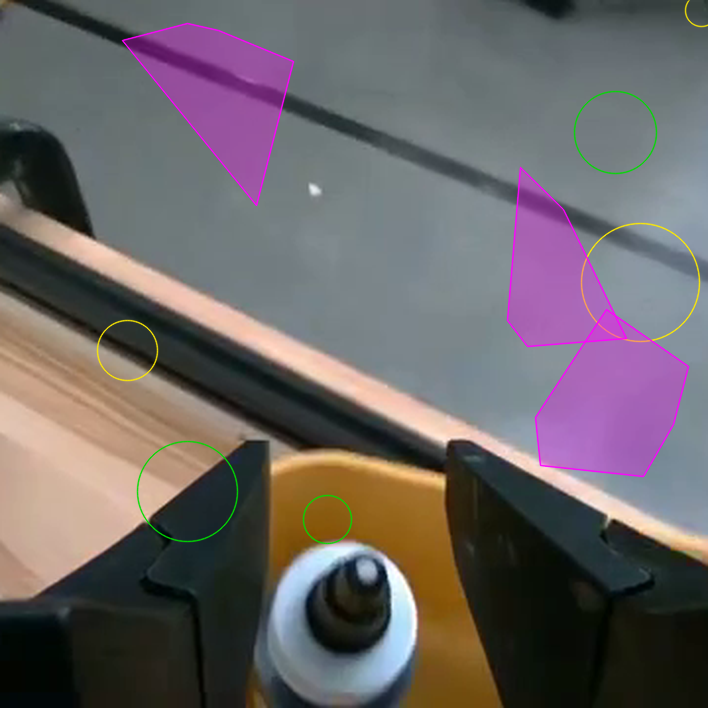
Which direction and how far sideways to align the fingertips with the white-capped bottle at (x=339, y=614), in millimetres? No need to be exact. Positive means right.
-5
